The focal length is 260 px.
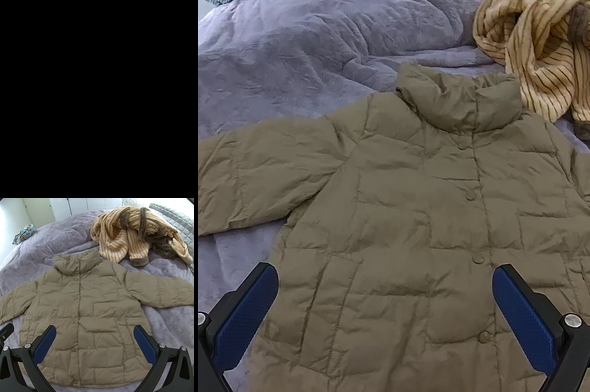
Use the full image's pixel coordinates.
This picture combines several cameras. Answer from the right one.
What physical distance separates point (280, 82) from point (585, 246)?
0.617 meters

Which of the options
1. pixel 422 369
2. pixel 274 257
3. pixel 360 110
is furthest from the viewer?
pixel 360 110

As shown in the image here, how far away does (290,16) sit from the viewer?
0.578m

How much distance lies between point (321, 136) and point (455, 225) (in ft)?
0.764

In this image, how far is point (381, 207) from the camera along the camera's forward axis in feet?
1.106

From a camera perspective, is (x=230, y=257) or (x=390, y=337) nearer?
(x=390, y=337)

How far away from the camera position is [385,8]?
53.9 centimetres

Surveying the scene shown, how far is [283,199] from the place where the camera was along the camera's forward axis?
0.323 m

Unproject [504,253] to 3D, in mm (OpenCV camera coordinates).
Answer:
(151, 78, 321)

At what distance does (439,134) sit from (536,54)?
0.333m

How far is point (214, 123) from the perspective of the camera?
1.154 feet

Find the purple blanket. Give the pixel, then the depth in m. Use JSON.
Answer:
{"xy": [298, 44], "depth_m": 0.422}

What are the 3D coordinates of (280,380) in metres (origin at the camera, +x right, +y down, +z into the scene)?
(-0.124, 0.211, 0.213)

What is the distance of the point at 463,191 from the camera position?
1.225ft

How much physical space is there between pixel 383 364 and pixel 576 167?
17.35 inches

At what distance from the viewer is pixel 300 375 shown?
0.220 meters

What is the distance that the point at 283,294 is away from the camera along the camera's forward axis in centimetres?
26.5

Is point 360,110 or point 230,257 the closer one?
point 230,257
